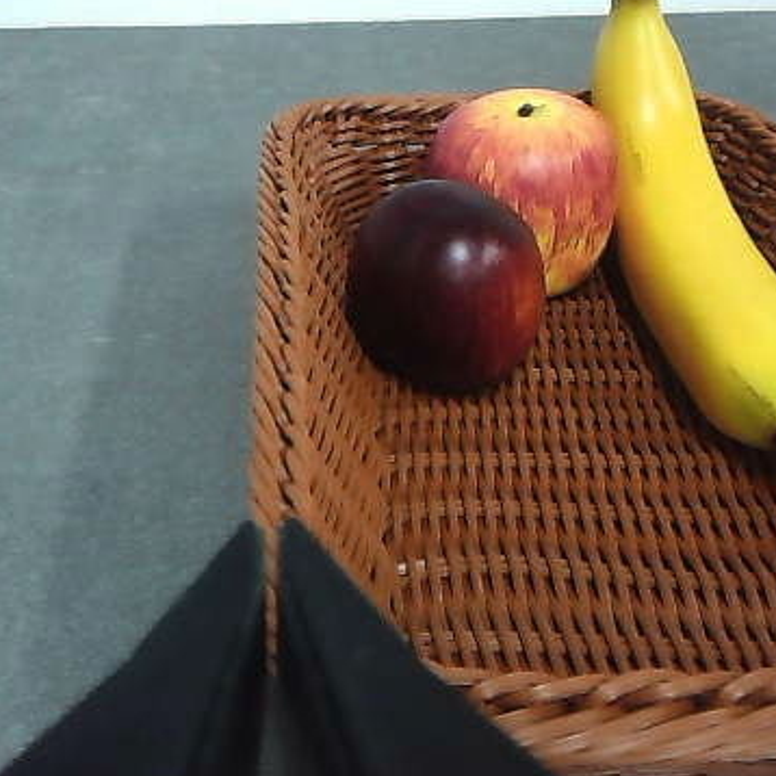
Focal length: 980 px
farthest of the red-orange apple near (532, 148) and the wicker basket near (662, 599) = red-orange apple
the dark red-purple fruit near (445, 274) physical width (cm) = 6.1
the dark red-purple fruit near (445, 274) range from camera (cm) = 29.4
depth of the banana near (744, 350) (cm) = 28.5
